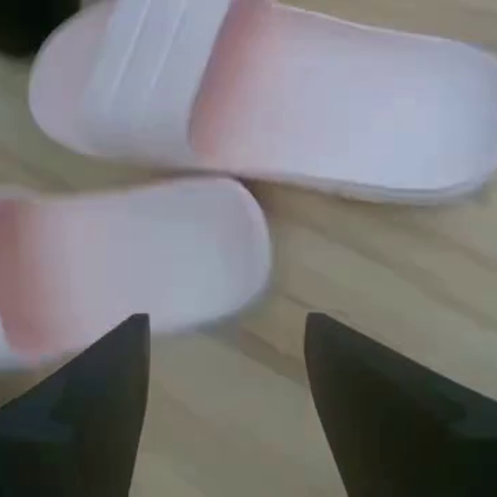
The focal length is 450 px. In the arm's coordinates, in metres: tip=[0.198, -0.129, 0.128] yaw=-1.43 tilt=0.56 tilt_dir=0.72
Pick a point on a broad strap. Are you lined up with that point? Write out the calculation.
Broad strap: at (162, 33)
Spot straight below the gripper: (295, 310)
Gap right in the picture ~ -0.055 m
Gap up in the picture ~ 0.138 m
Picture right, in the arm's axes = (cos(yaw), sin(yaw)) = (cos(-1.43), sin(-1.43)) = (0.140, -0.990)
Picture up, in the arm's axes = (-sin(yaw), cos(yaw)) = (0.990, 0.140)
Move = gap right * picture right + gap up * picture up = -0.055 * (0.140, -0.990) + 0.138 * (0.990, 0.140) = (0.129, 0.074) m
New position = tip + move = (0.198, -0.129) + (0.129, 0.074) = (0.327, -0.055) m
Length of the move = sqrt(0.129**2 + 0.074**2) = 0.149 m
Lined up (within 0.02 m)? 0.149 >= 0.02, so no
